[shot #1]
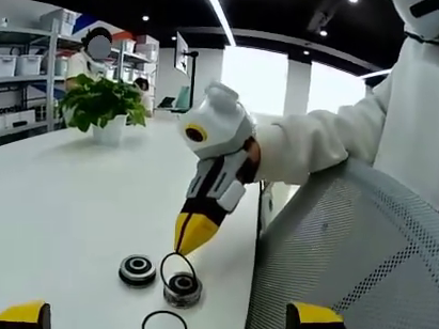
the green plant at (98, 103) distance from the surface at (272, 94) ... 5.22 metres
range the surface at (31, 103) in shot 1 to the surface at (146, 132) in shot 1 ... 2.30 metres
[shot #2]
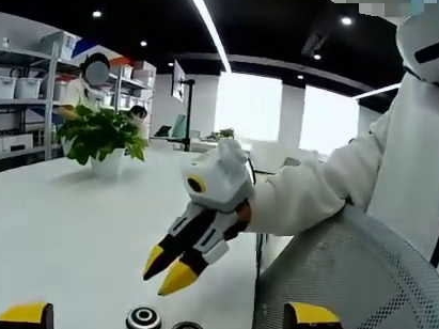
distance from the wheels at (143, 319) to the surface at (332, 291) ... 0.23 metres
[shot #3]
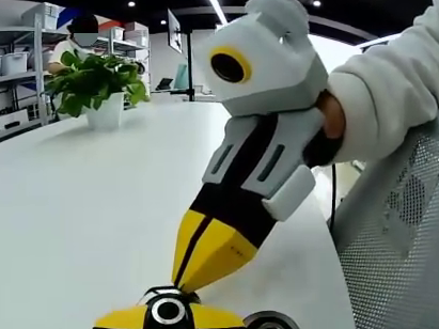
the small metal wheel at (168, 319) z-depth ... 0.10 metres
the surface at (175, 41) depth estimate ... 1.91 metres
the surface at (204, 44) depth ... 0.13 metres
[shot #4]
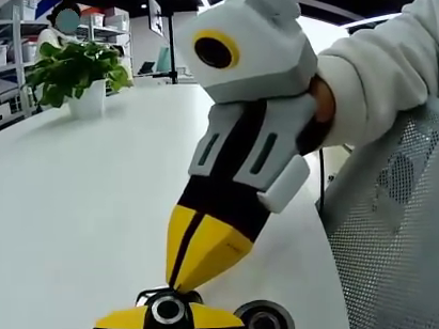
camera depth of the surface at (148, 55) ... 5.05 metres
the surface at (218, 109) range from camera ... 0.17 metres
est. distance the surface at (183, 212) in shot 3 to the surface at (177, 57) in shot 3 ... 5.81 metres
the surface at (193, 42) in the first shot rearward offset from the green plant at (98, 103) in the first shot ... 4.70 metres
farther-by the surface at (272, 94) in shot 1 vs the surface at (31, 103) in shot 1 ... 3.29 metres
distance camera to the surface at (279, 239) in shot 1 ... 0.33 metres
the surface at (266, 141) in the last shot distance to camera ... 0.12 metres
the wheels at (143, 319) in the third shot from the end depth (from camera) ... 0.21 metres
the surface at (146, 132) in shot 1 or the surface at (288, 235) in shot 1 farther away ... The surface at (146, 132) in shot 1
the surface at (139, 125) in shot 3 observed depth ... 0.75 metres
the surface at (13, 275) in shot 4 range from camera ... 0.12 metres
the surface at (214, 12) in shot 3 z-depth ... 4.54 metres
